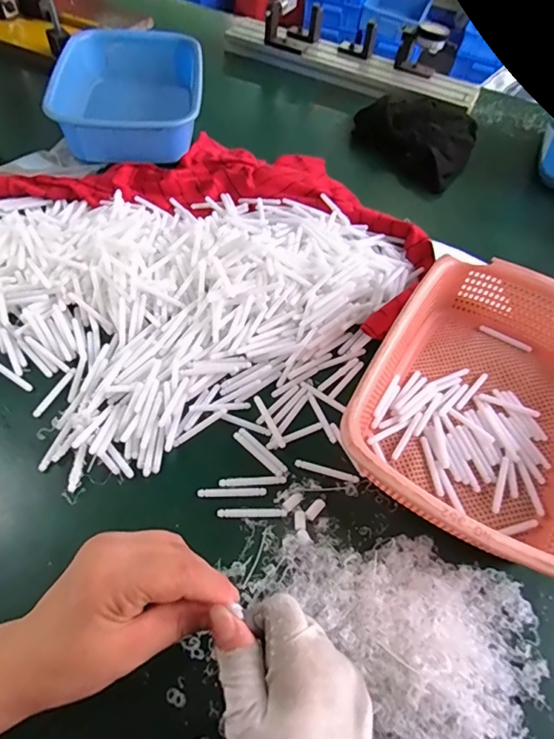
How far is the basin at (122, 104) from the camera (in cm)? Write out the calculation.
Edge pixels: (42, 97), (202, 97)
Actual span ≈ 25.0 cm
Span in the image = 202 - 42 = 160 px
Focal length ≈ 460 px
Depth = focal length · actual span / span in the image = 460 · 25.0 / 160 = 71.9 cm
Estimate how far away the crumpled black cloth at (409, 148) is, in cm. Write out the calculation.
Edge pixels: (359, 109), (464, 169)
Actual span ≈ 19.5 cm
Span in the image = √((464 - 359)² + (169 - 109)²) = 121 px
Depth = focal length · actual span / span in the image = 460 · 19.5 / 121 = 74.1 cm
